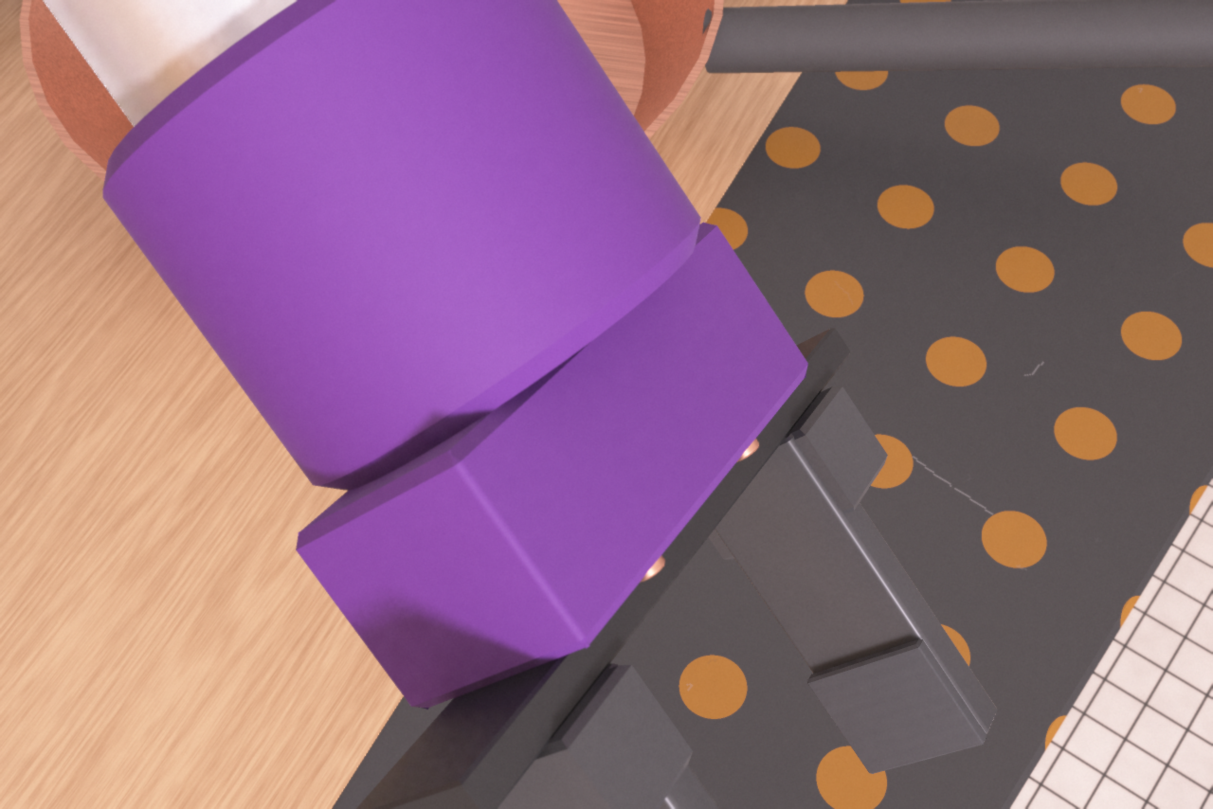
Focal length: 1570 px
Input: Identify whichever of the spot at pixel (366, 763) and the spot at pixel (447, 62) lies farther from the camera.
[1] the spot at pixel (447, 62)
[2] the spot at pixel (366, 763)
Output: 2
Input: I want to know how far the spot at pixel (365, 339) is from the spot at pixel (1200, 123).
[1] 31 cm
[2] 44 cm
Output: 2
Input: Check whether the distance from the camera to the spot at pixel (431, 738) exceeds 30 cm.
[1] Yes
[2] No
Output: 2
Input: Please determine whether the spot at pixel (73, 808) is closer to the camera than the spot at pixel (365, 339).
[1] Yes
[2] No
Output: 2
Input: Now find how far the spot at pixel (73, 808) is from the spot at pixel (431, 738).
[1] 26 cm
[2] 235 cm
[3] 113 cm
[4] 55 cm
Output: 1
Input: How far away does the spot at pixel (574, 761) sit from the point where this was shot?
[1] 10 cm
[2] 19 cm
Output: 2
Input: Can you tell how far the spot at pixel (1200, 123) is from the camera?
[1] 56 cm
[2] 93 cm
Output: 1
